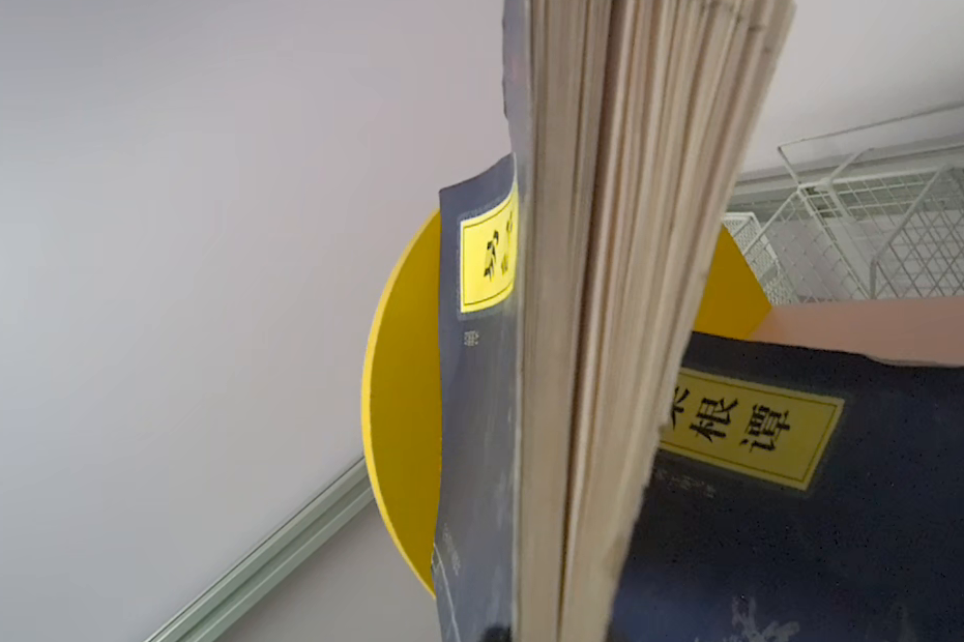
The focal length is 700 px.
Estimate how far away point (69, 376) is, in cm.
52.8
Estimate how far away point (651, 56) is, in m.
0.07
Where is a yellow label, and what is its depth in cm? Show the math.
Location: (751, 427)
Edges: (738, 471), (762, 384)
Size in the image = √((762 − 738)² + (471 − 384)²) = 90 px
Real size ≈ 3.0 cm
Depth = focal length × real size / size in the image = 700 × 3.0 / 90 = 23.3 cm
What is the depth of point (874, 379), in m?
0.21
